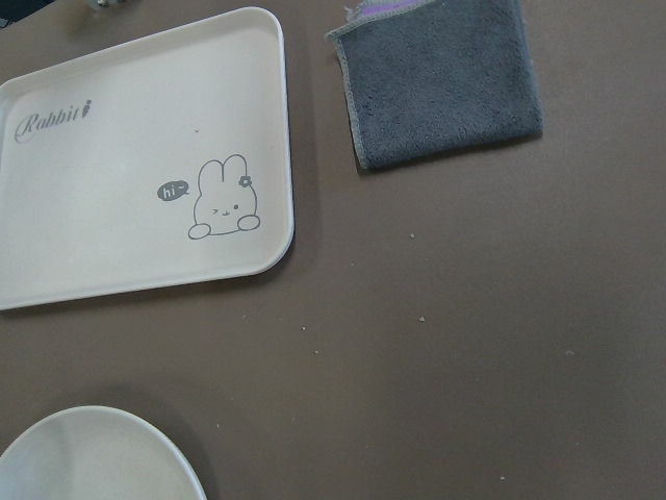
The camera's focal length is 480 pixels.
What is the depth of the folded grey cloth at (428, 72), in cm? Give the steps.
True size ~ 12.5 cm
Edge pixels: (344, 90), (528, 52)
Size in the image = sqrt((528 - 344)**2 + (90 - 52)**2) = 188 px
Depth = focal length * true size / size in the image = 480 * 12.5 / 188 = 31.9 cm
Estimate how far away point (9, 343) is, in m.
0.40
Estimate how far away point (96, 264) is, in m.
0.39
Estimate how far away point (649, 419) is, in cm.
25.9
